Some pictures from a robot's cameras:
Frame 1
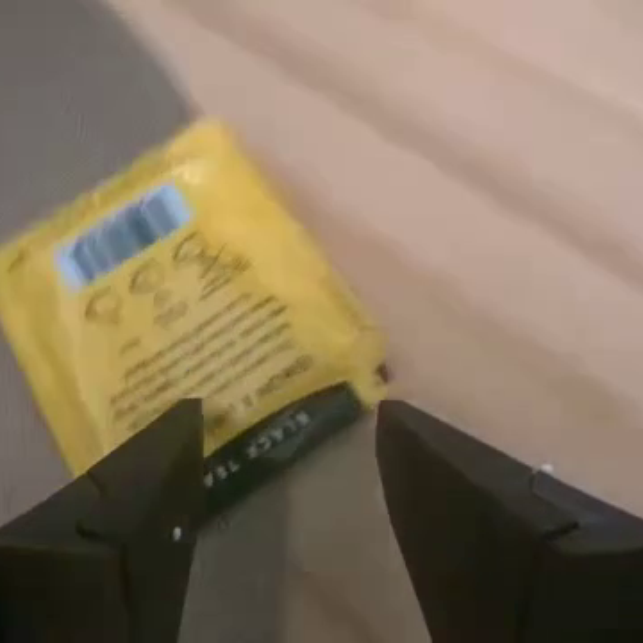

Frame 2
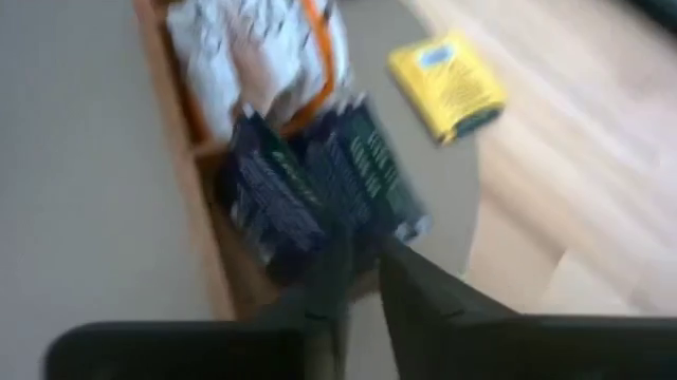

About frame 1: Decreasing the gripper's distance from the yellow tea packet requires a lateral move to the left.
